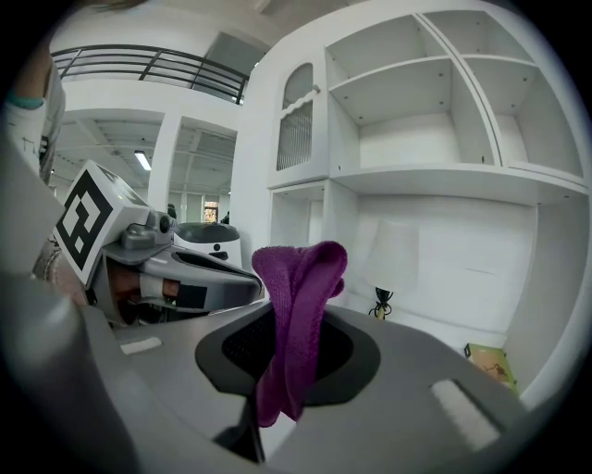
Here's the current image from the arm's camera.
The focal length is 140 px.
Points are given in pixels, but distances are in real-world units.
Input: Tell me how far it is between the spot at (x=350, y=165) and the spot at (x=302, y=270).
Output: 19.0 inches
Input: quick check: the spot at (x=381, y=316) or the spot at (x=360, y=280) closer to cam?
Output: the spot at (x=381, y=316)
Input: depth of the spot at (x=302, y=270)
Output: 3.7 inches
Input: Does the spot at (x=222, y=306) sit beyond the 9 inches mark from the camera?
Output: no
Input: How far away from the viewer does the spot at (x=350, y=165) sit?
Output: 17.7 inches
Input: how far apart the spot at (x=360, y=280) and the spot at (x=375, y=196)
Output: 13.6 inches
